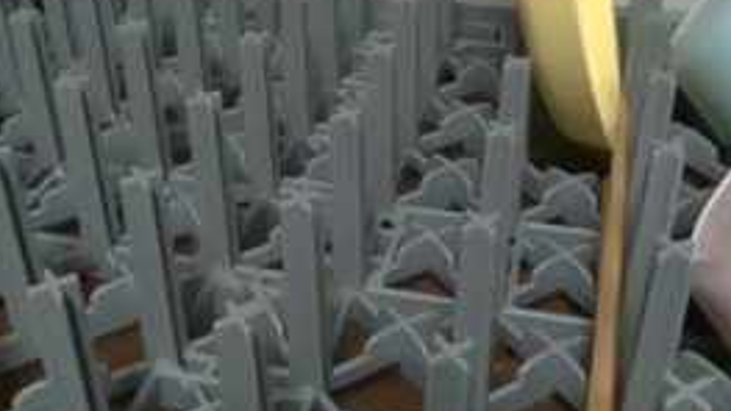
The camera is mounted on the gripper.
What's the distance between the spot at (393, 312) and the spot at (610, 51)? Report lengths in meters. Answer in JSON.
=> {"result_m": 0.186}
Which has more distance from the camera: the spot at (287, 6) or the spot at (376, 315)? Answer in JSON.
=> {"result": "spot at (287, 6)"}
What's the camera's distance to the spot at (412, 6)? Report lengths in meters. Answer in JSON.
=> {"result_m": 0.449}
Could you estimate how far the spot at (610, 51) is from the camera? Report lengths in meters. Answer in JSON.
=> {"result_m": 0.440}
